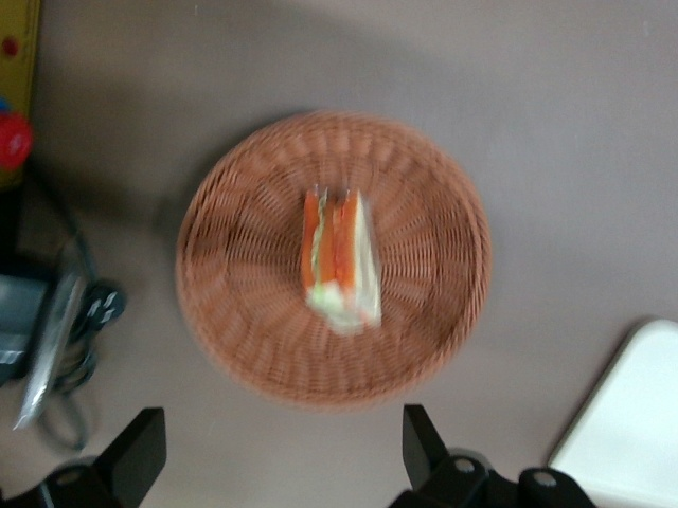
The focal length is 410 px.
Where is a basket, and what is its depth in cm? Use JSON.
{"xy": [232, 316], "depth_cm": 41.6}
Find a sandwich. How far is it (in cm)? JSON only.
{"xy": [339, 259], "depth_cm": 31.4}
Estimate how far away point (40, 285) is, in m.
0.350
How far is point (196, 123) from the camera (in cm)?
37.8
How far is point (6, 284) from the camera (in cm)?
34.1
